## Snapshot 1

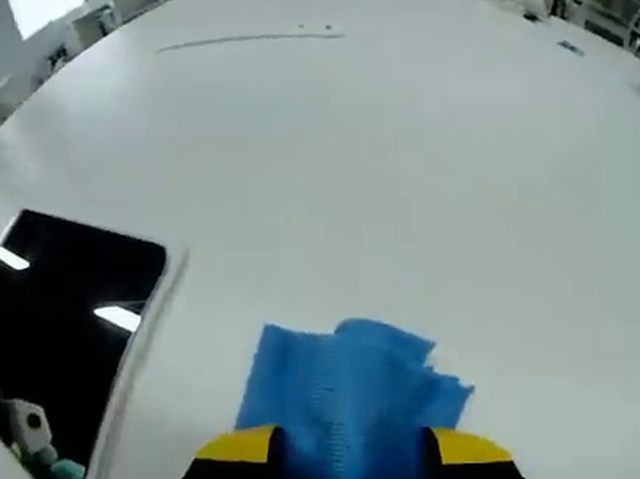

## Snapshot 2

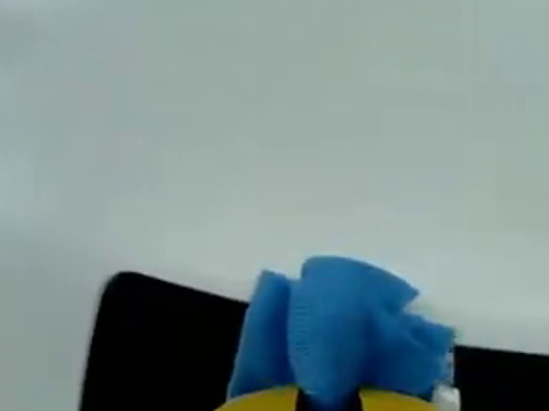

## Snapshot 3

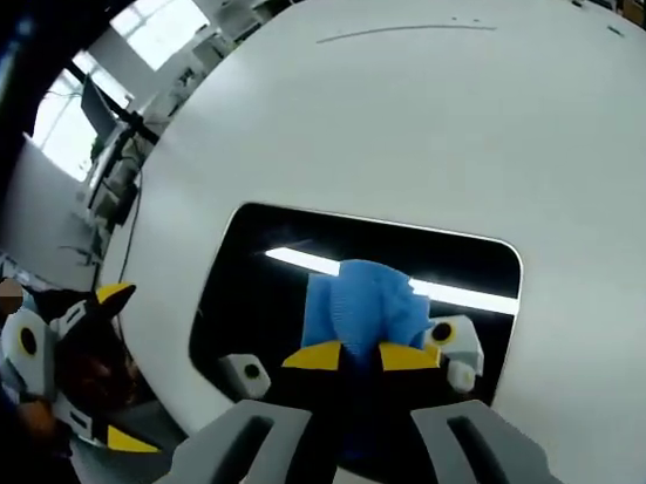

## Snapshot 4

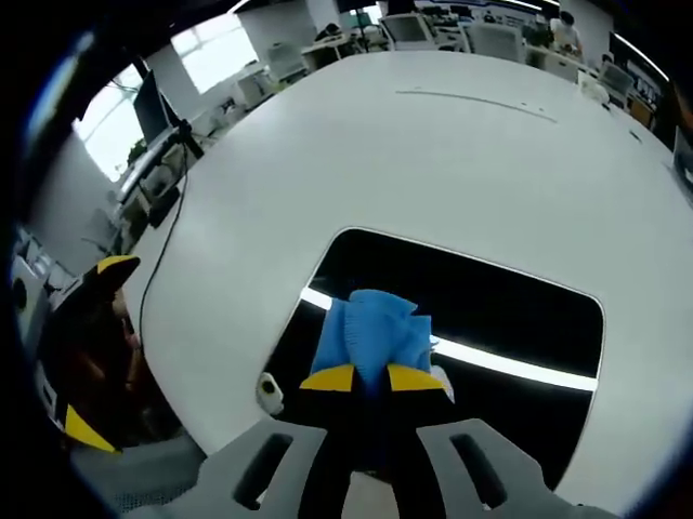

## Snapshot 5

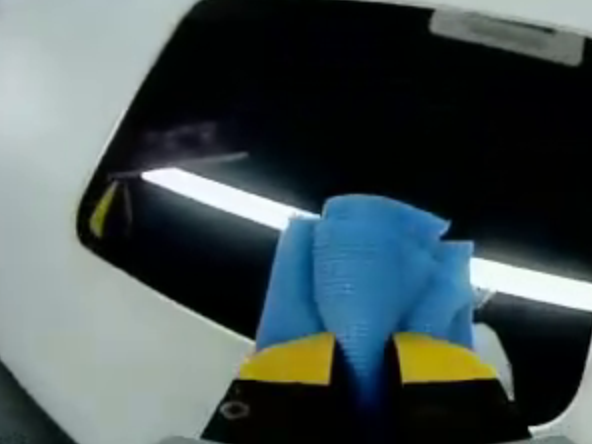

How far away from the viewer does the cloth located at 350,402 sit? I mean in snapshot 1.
approximately 0.102 m
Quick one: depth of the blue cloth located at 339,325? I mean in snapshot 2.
approximately 0.109 m
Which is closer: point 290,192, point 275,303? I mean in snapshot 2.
point 275,303
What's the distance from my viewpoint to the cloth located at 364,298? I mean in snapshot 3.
approximately 0.112 m
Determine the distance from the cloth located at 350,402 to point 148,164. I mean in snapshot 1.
approximately 0.220 m
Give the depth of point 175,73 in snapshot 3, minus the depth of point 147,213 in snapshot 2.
2.960 m
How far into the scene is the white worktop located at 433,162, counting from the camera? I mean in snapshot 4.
approximately 0.208 m
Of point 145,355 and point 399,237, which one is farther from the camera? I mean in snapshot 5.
point 145,355
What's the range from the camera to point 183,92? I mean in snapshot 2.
approximately 0.190 m
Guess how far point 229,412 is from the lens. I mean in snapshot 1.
approximately 0.122 m
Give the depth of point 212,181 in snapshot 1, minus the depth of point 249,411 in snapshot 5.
0.126 m
